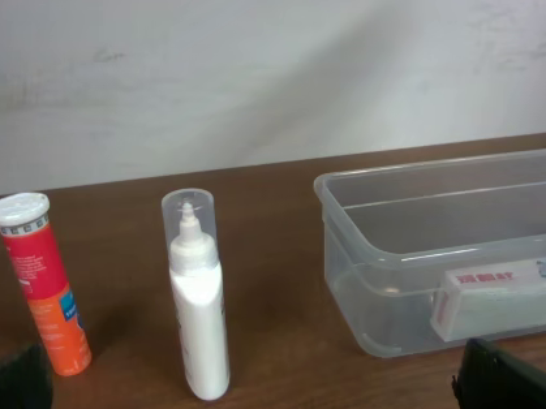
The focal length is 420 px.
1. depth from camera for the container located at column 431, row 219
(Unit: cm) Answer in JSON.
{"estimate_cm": 40.1}
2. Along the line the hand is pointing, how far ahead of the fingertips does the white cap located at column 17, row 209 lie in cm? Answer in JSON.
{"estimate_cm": 15.5}
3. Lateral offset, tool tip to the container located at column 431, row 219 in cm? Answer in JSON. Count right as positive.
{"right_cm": 16.6}
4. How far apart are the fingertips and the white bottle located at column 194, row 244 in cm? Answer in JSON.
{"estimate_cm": 14.9}
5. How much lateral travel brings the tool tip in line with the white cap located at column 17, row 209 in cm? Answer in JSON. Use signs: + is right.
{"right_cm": -14.2}
